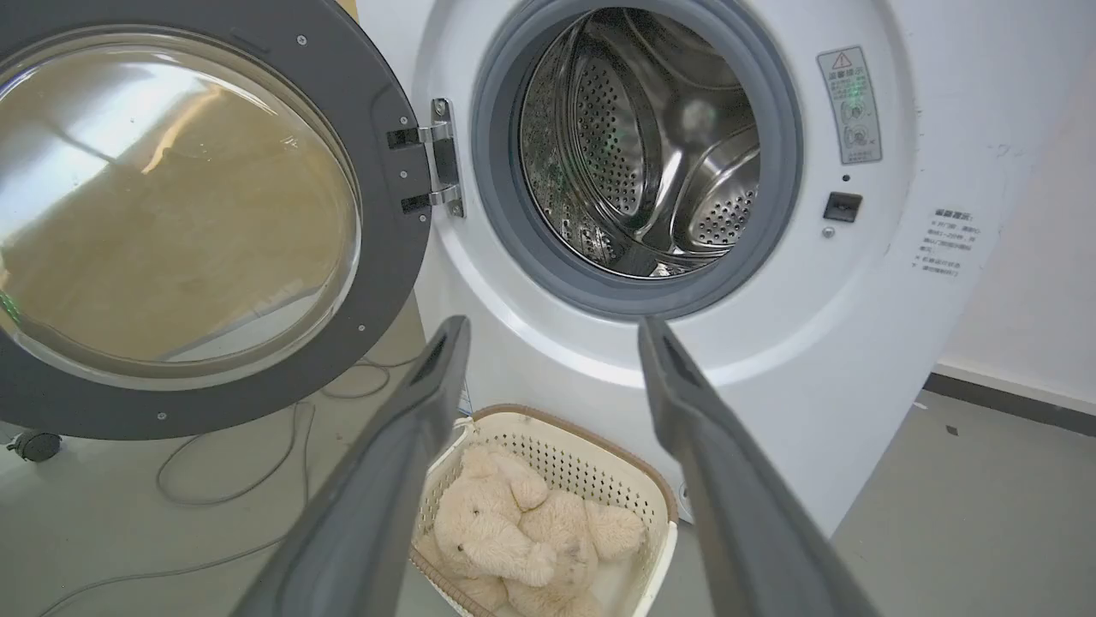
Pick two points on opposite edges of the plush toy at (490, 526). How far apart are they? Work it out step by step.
True span ≈ 15.2 cm
Opposite edges: (440, 499), (555, 561)
Apparent span = √((555 − 440)² + (561 − 499)²) = 131 px
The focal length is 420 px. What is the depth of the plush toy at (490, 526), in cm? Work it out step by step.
Distance = focal length × true span ÷ apparent span = 420 × 15.2 ÷ 131 = 48.7 cm
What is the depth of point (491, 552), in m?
0.442
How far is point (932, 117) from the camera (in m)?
0.255
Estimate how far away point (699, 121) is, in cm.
68.6
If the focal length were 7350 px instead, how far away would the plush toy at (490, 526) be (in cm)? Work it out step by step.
Distance = focal length × true span ÷ apparent span = 7350 × 15.2 ÷ 131 = 852.8 cm
